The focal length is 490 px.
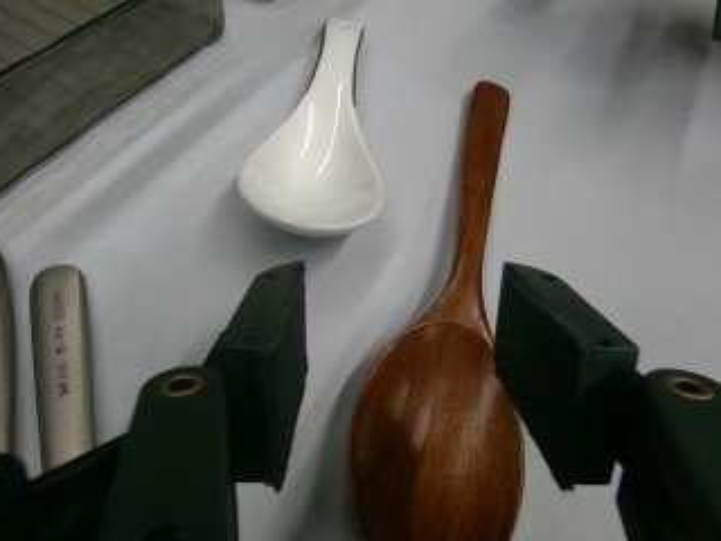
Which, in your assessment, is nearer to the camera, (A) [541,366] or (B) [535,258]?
(A) [541,366]

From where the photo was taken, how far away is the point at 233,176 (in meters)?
0.160

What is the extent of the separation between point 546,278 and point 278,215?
0.070 m

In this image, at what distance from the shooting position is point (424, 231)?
0.529 ft

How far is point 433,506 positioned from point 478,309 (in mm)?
52

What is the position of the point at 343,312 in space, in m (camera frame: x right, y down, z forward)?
(-0.005, 0.012, 0.140)

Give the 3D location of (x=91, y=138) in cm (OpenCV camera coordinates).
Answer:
(-8.8, -4.3, 15.9)

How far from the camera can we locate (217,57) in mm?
191

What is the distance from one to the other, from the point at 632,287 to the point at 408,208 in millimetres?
79

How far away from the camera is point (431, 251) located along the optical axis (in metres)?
0.157

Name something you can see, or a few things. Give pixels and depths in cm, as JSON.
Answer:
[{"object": "white ceramic spoon", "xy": [314, 170], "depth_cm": 15.3}]

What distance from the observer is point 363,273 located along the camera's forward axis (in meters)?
0.148

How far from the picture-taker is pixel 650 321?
0.513 feet

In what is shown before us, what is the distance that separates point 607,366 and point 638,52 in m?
0.244

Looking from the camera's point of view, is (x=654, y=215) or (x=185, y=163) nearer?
(x=185, y=163)

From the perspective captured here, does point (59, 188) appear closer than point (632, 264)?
Yes

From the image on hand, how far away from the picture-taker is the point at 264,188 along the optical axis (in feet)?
0.459

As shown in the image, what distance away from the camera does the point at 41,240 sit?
0.448 ft
